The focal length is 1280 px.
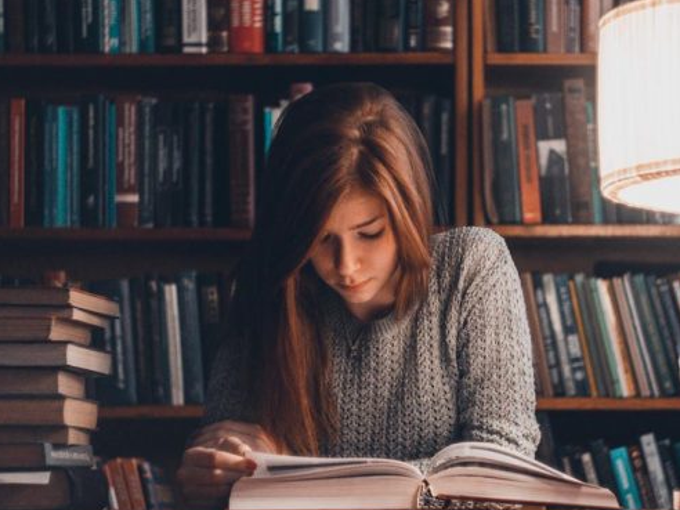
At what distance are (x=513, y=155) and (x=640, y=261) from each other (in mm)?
400

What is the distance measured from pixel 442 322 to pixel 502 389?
160mm

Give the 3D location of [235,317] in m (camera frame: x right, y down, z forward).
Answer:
(-0.15, 0.09, 1.84)

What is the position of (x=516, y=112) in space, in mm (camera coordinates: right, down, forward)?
(318, -257, 2307)

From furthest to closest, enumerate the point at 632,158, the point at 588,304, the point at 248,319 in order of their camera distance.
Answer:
1. the point at 588,304
2. the point at 248,319
3. the point at 632,158

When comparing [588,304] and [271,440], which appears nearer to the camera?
[271,440]

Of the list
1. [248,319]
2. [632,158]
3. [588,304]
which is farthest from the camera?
[588,304]

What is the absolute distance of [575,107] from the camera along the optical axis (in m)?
2.31

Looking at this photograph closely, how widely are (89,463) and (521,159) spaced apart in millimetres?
976

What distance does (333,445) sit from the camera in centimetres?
183

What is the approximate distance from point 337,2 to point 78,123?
1.73ft

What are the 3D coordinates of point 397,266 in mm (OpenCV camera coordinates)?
(80, 15, 1794)

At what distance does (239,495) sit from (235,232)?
1.17 metres

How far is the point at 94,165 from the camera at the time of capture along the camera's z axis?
2373 millimetres

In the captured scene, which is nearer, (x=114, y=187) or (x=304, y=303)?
(x=304, y=303)

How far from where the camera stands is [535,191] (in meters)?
2.29

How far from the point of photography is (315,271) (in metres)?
1.88

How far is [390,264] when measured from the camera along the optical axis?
1761 millimetres

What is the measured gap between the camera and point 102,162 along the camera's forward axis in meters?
2.37

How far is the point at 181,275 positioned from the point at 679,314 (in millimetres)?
903

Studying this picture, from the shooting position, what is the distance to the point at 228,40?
7.75 feet

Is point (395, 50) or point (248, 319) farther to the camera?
point (395, 50)

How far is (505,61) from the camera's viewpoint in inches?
91.3
